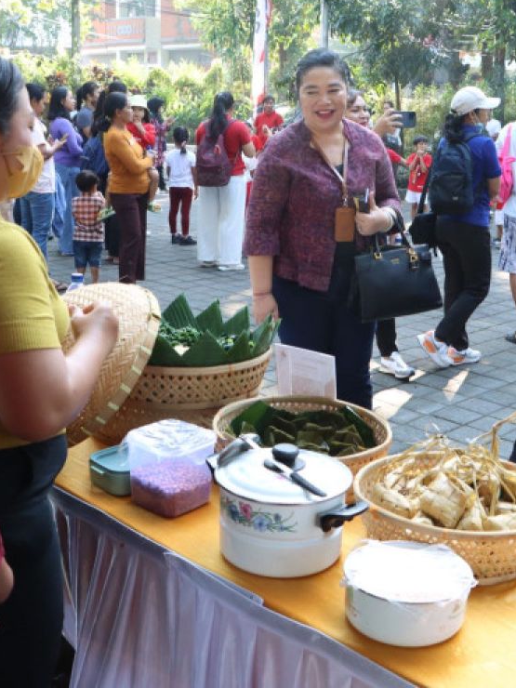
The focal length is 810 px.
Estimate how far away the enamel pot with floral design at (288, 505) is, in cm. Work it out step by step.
Opposite edges: (219, 505), (367, 505)
Actual size ≈ 26.2 cm
Size in pixels = 367 − 219 = 148 px
Depth = focal length × actual size ÷ size in pixels = 810 × 26.2 ÷ 148 = 143.4 cm
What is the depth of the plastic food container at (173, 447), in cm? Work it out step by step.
Opposite edges: (122, 442), (216, 438)
Actual size ≈ 20.9 cm
Size in pixels = √((216 − 122)² + (442 − 438)²) = 94 px
Depth = focal length × actual size ÷ size in pixels = 810 × 20.9 ÷ 94 = 180.1 cm
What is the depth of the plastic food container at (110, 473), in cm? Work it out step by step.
Opposite edges: (118, 444), (118, 497)
Actual size ≈ 11.8 cm
Size in pixels = 497 − 444 = 53 px
Depth = focal length × actual size ÷ size in pixels = 810 × 11.8 ÷ 53 = 180.3 cm
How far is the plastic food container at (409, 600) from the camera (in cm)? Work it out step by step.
Opposite edges: (342, 583), (476, 583)
Actual size ≈ 21.1 cm
Size in pixels = 476 − 342 = 134 px
Depth = focal length × actual size ÷ size in pixels = 810 × 21.1 ÷ 134 = 127.5 cm
